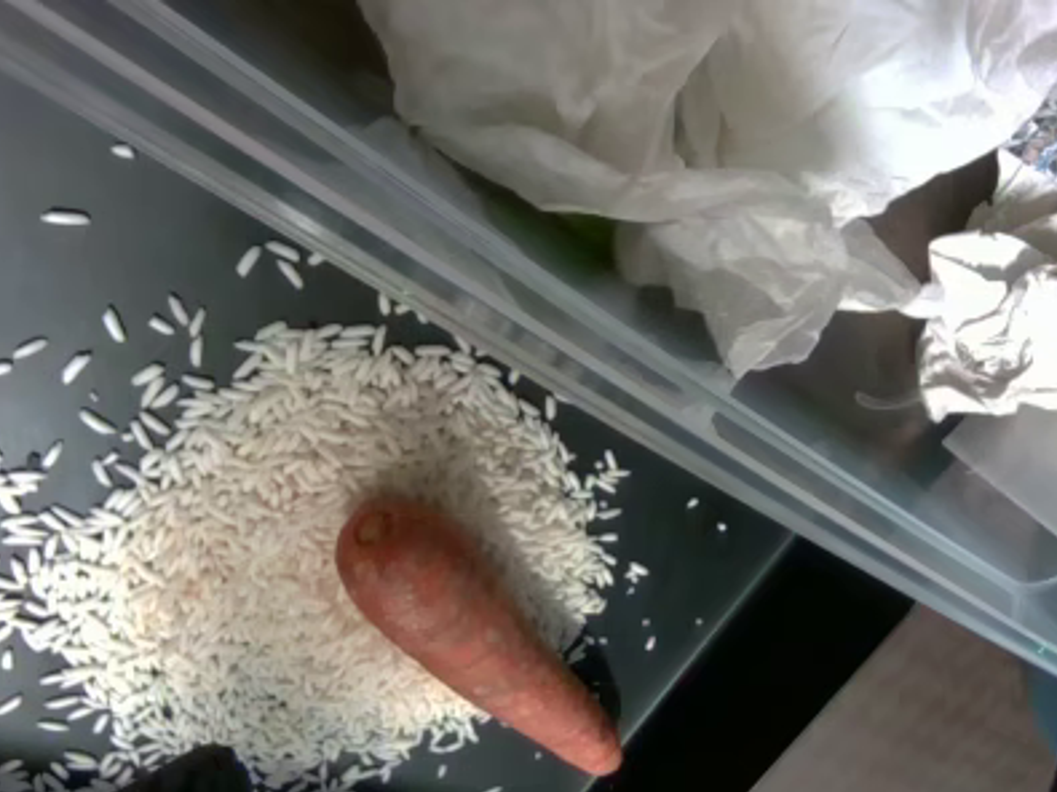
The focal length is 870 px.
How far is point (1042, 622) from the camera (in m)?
0.179
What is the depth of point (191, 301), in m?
0.162
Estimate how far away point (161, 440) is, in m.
0.174
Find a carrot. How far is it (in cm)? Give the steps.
Location: (418, 579)
Opposite edges: (444, 680), (516, 608)
Size in pixels = √((516 − 444)² + (680 − 608)²) = 102 px
Actual size ≈ 2.3 cm
Depth = focal length × actual size ÷ size in pixels = 870 × 2.3 ÷ 102 = 19.6 cm
